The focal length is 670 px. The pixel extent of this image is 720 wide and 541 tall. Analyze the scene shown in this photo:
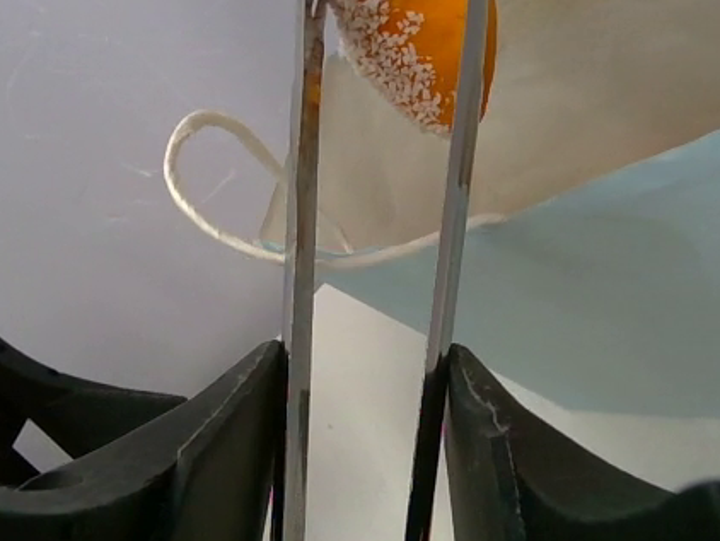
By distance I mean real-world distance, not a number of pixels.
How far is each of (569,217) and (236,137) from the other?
19.67 inches

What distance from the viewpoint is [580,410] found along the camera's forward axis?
44.3 cm

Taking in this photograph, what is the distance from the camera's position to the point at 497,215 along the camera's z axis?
7.65 inches

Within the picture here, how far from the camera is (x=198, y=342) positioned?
0.76 meters

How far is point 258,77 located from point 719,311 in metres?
0.48

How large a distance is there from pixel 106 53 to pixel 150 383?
371mm

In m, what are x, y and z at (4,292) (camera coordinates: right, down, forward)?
(-0.343, 0.022, 0.657)

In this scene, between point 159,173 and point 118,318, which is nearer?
point 159,173

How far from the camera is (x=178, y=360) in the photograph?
768mm

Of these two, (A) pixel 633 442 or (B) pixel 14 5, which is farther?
(B) pixel 14 5

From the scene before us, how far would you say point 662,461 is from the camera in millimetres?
394

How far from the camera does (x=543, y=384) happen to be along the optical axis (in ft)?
1.33

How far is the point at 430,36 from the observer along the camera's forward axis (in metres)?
0.14

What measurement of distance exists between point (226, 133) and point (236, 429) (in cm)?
57.1

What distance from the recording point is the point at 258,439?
11.5cm

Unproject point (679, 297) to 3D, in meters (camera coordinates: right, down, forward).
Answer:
(0.114, 0.010, 0.232)

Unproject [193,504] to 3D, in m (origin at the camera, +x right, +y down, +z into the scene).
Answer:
(-0.020, 0.028, 0.080)

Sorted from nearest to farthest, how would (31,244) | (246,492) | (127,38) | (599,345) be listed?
(246,492), (599,345), (127,38), (31,244)

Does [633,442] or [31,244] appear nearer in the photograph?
[633,442]

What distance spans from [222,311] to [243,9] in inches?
12.65

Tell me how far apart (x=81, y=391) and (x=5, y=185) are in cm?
29.8

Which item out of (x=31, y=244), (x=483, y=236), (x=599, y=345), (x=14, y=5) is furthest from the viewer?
(x=31, y=244)

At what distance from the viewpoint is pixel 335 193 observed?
324 millimetres
